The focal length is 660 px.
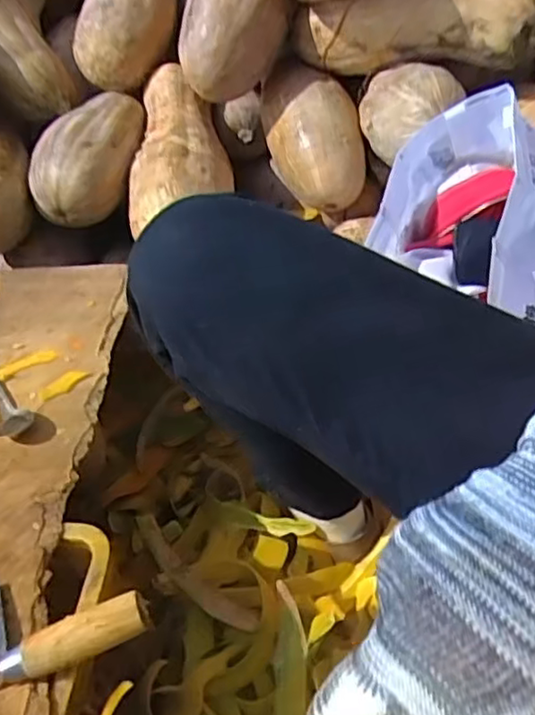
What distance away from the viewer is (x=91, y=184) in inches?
34.70

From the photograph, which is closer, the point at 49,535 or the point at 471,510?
the point at 471,510

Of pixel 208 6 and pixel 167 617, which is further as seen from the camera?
pixel 208 6

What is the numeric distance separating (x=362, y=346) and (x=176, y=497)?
1.925 ft

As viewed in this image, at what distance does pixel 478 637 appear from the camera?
6.17 inches

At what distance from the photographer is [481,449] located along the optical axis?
0.380 meters

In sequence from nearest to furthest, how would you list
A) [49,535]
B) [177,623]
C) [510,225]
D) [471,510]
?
[471,510] < [49,535] < [510,225] < [177,623]

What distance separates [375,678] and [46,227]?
860 mm

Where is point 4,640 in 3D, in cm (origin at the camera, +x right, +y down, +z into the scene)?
(-19.2, 20.7, 50.0)

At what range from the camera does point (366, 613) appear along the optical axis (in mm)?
701

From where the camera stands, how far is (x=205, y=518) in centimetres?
80.8

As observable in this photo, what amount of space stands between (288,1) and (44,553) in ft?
2.418

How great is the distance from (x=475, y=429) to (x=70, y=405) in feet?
1.459

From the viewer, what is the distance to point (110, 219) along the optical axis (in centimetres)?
95.8

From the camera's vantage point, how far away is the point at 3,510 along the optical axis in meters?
0.594

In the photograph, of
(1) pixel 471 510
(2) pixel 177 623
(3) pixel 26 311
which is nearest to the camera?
(1) pixel 471 510

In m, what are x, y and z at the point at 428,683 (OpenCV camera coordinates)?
(0.039, 0.078, 0.157)

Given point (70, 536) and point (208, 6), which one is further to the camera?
point (208, 6)

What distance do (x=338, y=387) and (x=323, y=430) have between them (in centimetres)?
4.2

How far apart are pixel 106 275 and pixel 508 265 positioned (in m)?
0.498

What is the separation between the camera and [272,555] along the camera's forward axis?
708 millimetres

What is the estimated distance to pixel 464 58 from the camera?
0.844 metres

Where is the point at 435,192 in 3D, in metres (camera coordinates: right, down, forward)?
(0.203, -0.199, 0.774)
